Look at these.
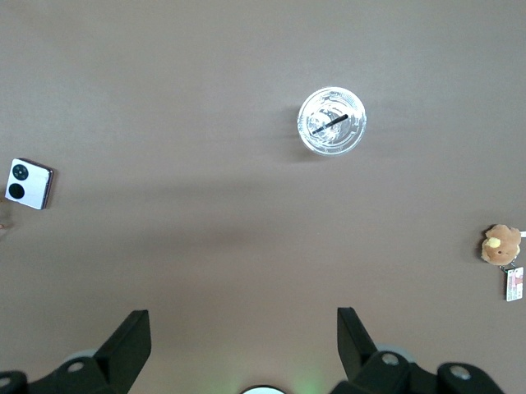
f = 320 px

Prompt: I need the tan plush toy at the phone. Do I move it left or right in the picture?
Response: Left.

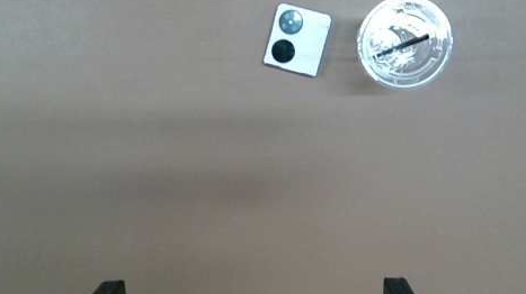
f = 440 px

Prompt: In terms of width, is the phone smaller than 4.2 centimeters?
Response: No.

